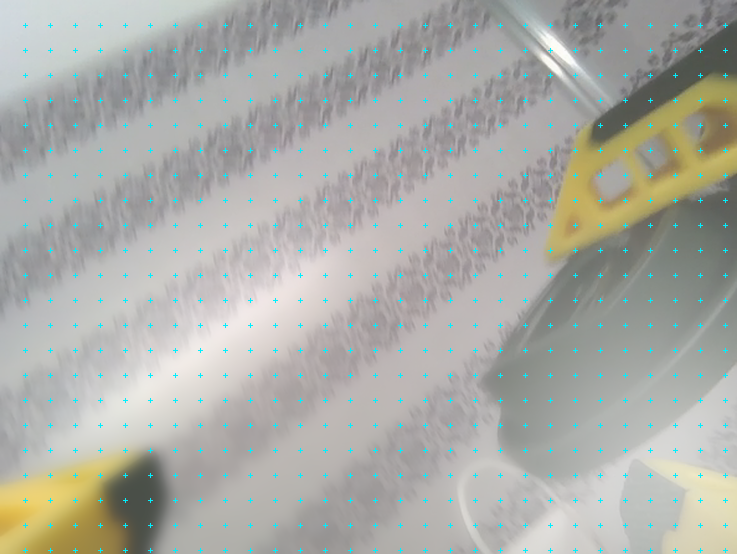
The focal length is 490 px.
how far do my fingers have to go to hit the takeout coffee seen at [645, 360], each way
right 4.8 centimeters / up 2.2 centimeters / forward 0.9 centimeters
